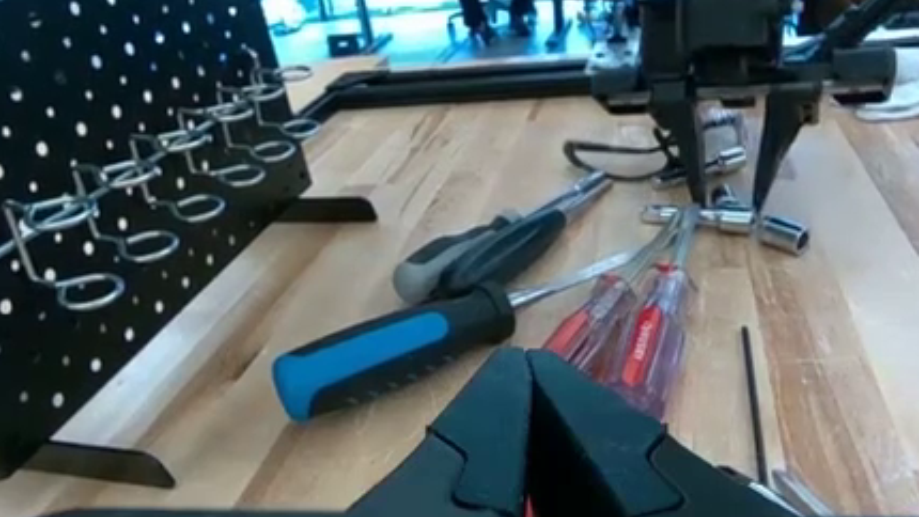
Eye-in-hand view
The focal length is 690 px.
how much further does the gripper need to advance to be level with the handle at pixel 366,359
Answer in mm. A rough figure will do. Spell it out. one hundred ninety-seven millimetres
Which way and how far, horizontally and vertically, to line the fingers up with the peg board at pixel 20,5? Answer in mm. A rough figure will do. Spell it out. left by two hundred four millimetres, up by fifty-eight millimetres
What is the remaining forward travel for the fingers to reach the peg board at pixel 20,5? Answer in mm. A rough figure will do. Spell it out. two hundred twenty-three millimetres
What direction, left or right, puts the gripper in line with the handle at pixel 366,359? left
